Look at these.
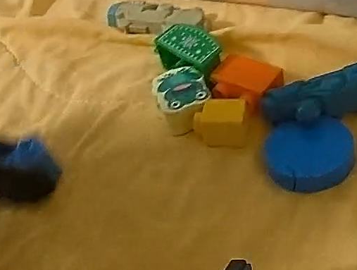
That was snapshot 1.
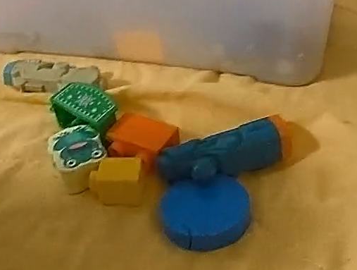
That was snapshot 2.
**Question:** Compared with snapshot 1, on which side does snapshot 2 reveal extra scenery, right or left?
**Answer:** right

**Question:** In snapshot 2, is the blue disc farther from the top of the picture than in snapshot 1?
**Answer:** yes

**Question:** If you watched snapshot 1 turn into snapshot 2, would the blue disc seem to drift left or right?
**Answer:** left

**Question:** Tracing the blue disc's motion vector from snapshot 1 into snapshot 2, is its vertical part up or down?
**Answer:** down

